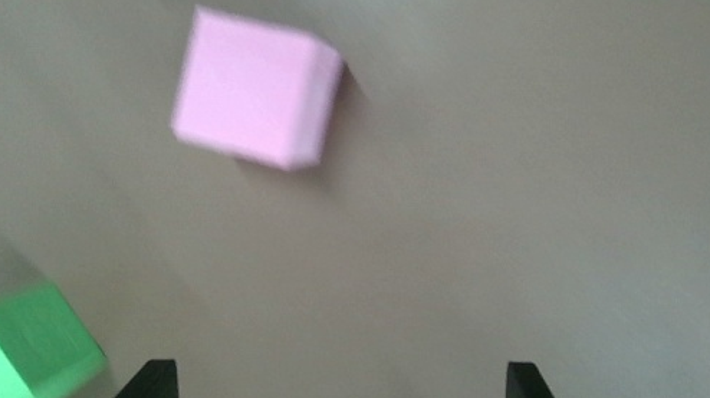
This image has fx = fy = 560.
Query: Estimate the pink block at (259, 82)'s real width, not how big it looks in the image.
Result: 83 mm.
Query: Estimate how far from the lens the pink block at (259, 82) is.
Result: 268 mm.
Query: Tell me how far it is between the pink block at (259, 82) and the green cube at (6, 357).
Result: 208 mm.
